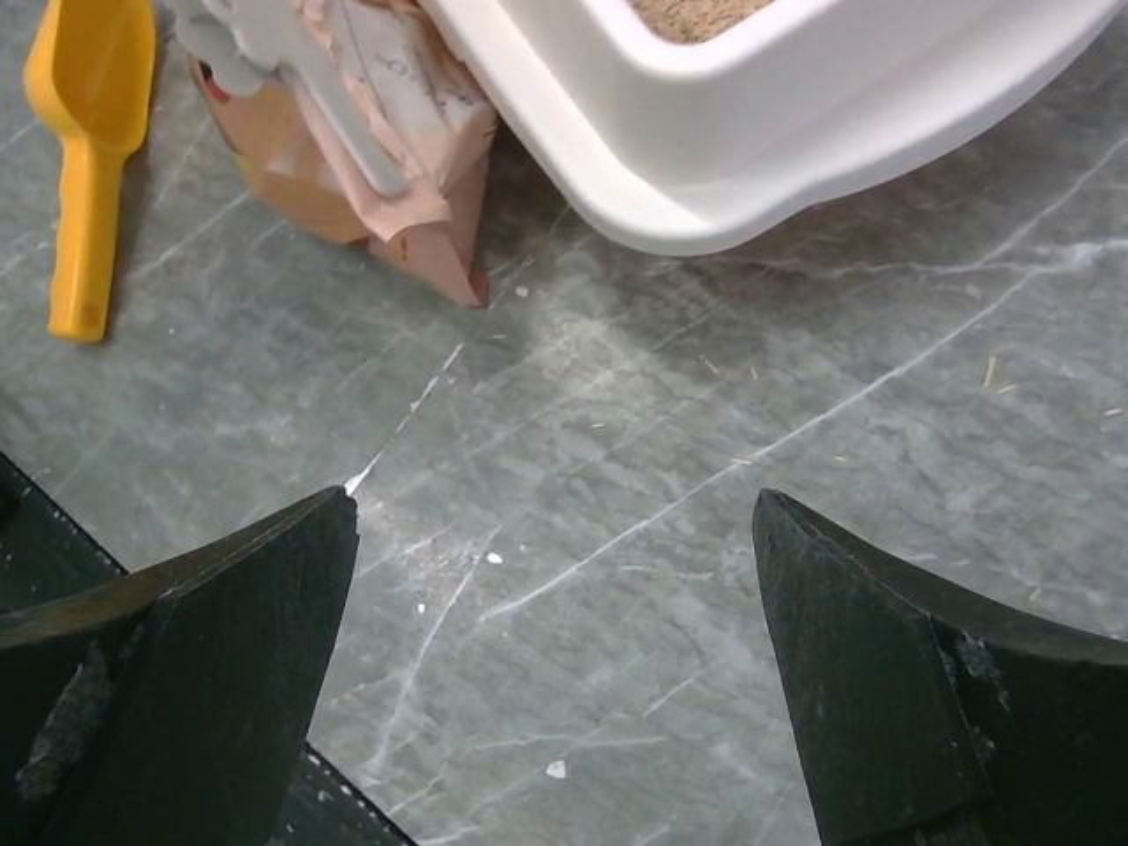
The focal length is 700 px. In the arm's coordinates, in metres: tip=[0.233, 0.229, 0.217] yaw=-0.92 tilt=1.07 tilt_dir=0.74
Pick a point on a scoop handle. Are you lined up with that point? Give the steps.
Scoop handle: pixel (83, 245)
Spot straight below the gripper: (632, 530)
Gap right in the picture: about -0.304 m
Gap up in the picture: about 0.156 m
Picture right, in the arm's axes = (cos(yaw), sin(yaw)) = (cos(-0.92), sin(-0.92)) = (0.606, -0.796)
Picture up, in the arm's axes = (-sin(yaw), cos(yaw)) = (0.796, 0.606)
Move = gap right * picture right + gap up * picture up = -0.304 * (0.606, -0.796) + 0.156 * (0.796, 0.606) = (-0.060, 0.337) m
Goal = tip + move = (0.233, 0.229) + (-0.060, 0.337) = (0.173, 0.566) m
Length of the move = sqrt((-0.060)^2 + 0.337^2) = 0.342 m
Lined up (within 0.02 m)? 0.342 >= 0.02, so no
